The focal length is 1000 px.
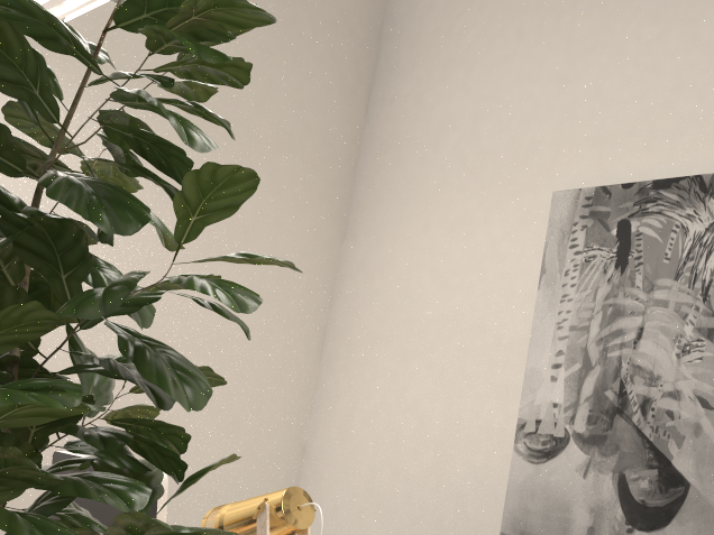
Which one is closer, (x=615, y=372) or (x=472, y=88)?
(x=615, y=372)

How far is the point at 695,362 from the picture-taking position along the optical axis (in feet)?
9.03

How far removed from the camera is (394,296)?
3.80 metres

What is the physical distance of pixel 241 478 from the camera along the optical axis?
3.73m

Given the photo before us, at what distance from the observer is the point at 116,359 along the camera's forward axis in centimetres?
92

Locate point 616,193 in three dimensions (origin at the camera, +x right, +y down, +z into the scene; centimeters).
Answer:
(81, -23, 312)

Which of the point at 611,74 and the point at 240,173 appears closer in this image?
the point at 240,173

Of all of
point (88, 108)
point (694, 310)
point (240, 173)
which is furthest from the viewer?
point (88, 108)

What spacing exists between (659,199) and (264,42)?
5.51 ft

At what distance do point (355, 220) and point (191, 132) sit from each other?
10.8ft

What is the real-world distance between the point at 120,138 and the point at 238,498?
9.38ft

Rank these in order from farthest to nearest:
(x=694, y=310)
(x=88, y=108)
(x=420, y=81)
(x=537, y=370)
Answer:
(x=420, y=81) > (x=88, y=108) > (x=537, y=370) > (x=694, y=310)

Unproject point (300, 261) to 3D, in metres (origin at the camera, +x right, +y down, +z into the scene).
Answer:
(-0.22, -0.02, 3.96)

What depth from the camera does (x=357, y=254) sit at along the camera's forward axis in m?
4.03

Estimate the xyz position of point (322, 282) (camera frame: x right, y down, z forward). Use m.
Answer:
(-0.14, 0.06, 4.04)

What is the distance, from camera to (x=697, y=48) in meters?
3.11

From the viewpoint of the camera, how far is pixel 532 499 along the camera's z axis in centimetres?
302

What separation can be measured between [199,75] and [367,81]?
3.37 meters

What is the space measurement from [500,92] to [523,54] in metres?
0.16

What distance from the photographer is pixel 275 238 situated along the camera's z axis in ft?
12.7

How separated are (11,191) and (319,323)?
4.39ft

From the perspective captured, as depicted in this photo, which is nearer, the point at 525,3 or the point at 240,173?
the point at 240,173

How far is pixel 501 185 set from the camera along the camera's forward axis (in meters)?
3.55
